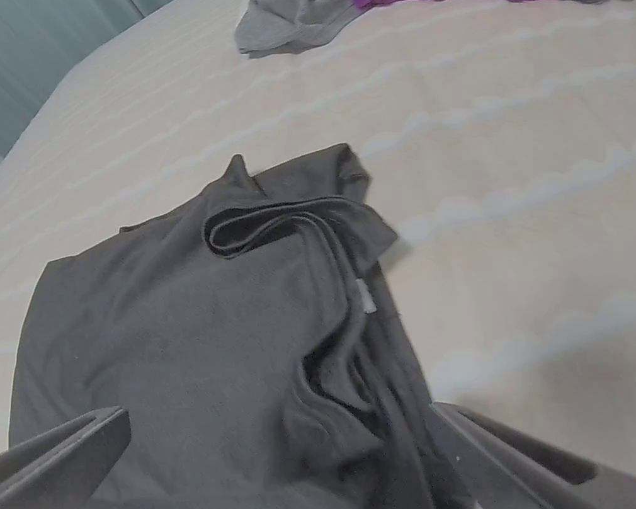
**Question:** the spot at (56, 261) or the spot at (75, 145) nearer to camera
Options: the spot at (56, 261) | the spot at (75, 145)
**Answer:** the spot at (56, 261)

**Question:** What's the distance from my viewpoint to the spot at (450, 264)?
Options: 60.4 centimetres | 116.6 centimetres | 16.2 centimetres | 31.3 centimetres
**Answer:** 16.2 centimetres

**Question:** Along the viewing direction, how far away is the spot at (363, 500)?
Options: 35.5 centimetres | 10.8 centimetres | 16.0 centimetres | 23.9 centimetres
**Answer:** 10.8 centimetres

